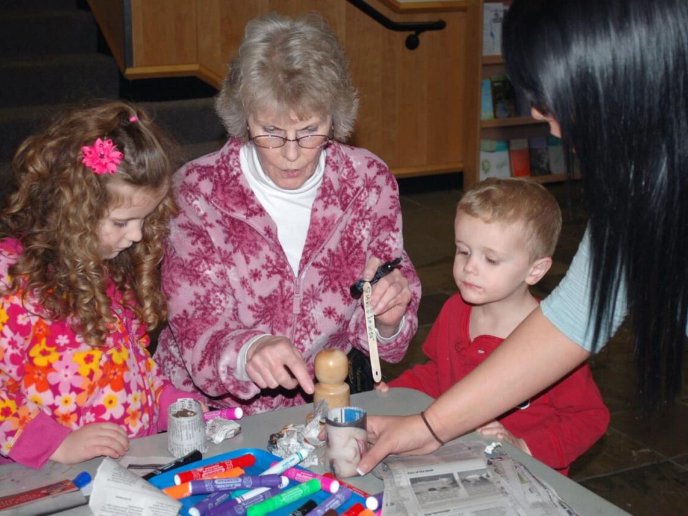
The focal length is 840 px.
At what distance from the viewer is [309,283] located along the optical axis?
197cm

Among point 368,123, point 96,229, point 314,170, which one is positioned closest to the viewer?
point 96,229

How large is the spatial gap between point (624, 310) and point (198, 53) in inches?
165

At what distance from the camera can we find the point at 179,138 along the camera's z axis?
4.55 metres

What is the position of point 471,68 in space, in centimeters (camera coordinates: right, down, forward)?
(93, -138, 608)

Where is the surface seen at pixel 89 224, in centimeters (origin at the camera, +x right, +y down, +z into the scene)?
(-51, -7, 168)

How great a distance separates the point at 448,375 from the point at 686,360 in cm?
227

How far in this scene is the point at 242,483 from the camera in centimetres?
139

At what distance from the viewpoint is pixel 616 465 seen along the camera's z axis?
2.99 metres

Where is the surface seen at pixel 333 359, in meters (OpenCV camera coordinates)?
(-0.02, 0.19, 1.56)

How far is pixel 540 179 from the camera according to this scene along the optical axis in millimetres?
6571

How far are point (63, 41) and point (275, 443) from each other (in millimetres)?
3991

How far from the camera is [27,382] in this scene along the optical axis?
1.67m

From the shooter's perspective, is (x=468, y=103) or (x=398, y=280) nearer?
(x=398, y=280)

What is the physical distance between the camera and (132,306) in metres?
1.84

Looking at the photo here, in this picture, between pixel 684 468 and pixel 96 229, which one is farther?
pixel 684 468

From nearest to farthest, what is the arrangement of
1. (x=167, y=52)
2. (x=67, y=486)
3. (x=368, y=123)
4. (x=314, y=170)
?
(x=67, y=486), (x=314, y=170), (x=167, y=52), (x=368, y=123)

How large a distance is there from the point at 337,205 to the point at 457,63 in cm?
442

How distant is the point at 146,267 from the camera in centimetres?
185

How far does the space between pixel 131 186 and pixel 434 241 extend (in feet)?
12.2

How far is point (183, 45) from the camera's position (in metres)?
5.06

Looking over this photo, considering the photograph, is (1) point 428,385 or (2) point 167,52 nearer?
(1) point 428,385

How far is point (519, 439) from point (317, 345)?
0.53m
